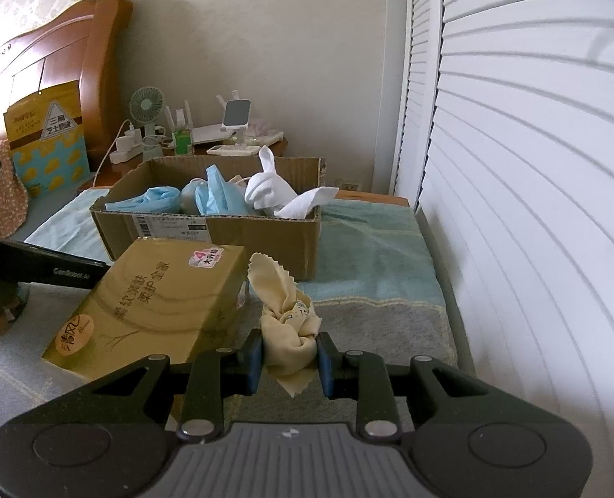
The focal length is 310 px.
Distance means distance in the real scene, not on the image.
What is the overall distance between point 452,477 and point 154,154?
2.877 feet

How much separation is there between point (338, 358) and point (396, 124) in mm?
878

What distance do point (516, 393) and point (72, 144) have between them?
1054 millimetres

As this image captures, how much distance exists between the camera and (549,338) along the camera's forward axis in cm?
12.5

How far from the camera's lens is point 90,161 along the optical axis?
2.533ft

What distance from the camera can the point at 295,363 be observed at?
11.6cm

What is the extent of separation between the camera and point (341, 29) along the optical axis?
719 mm

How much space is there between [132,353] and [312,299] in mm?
151

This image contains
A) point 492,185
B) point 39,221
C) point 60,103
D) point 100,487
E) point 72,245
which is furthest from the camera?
point 60,103

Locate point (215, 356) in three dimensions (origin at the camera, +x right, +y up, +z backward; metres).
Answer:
(-0.027, -0.032, -0.086)

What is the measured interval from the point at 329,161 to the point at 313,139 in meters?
0.089

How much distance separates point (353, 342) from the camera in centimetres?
21.3

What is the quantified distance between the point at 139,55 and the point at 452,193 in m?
1.038

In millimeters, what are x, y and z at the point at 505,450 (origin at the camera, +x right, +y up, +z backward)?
(40, -39, -42)

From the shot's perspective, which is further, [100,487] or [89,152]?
[89,152]

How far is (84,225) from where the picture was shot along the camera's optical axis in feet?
1.188

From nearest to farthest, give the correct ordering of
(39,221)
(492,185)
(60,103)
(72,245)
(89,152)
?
(492,185), (72,245), (39,221), (60,103), (89,152)

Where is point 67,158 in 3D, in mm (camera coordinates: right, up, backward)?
(-695, 282, -683)

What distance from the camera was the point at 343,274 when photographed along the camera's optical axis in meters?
0.280

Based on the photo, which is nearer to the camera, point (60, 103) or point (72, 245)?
point (72, 245)

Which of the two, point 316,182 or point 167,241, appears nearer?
point 167,241

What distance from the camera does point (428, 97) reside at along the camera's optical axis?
15.13 inches

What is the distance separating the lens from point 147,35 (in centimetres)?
73.8
